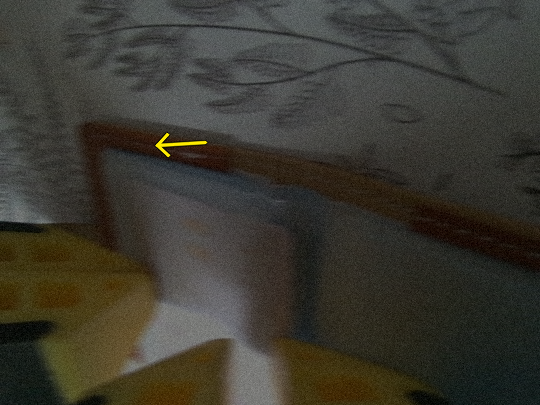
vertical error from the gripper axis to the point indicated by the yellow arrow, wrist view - Up by 0.05 m
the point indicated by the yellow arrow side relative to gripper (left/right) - Left
